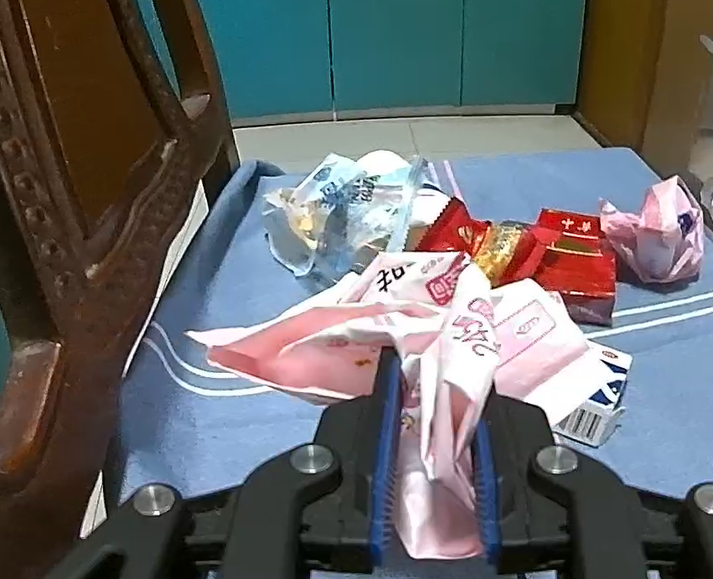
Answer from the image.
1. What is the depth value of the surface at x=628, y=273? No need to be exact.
12 in
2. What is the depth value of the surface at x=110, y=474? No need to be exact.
7 in
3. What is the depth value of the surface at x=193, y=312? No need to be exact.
12 in
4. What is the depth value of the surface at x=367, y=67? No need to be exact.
60 in
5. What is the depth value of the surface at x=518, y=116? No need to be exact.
64 in
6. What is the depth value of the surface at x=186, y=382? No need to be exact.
11 in
